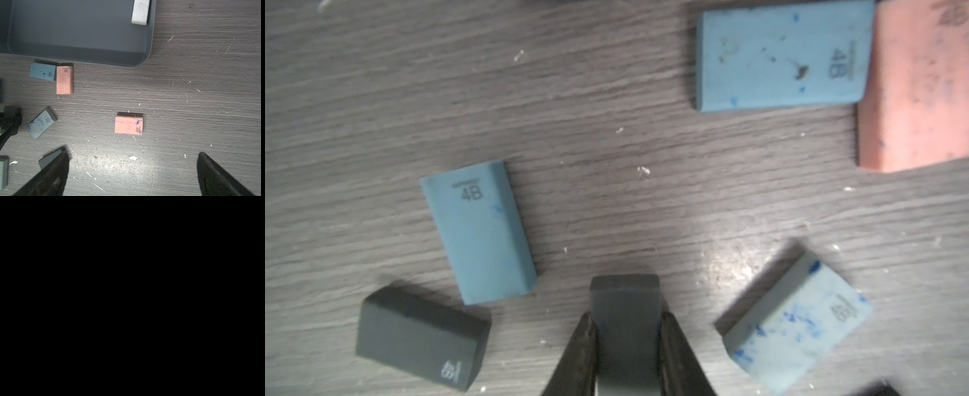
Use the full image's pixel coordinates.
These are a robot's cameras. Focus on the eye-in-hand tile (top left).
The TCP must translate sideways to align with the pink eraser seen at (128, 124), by 0.5 in to the left.
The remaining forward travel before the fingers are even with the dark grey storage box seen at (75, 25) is 7.3 in.
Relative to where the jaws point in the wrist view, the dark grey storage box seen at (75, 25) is 2.7 in up.
